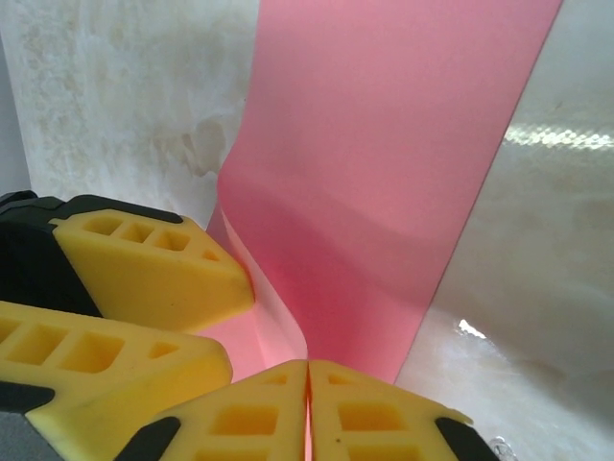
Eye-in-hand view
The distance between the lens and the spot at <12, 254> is 11.0 cm.
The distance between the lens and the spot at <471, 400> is 10.3 cm.
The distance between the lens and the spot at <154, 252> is 11.4 cm.
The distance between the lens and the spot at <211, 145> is 17.1 cm.
